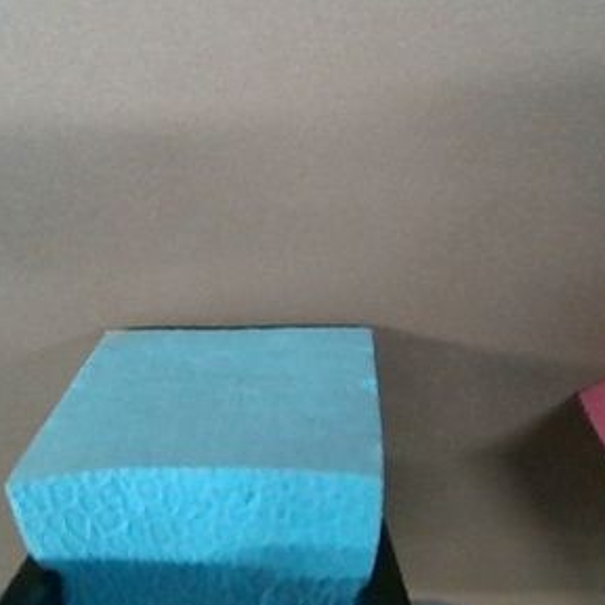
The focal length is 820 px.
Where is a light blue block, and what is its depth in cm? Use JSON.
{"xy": [200, 486], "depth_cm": 12.3}
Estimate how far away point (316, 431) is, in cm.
13.2
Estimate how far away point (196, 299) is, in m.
0.180
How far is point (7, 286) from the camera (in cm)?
18.4
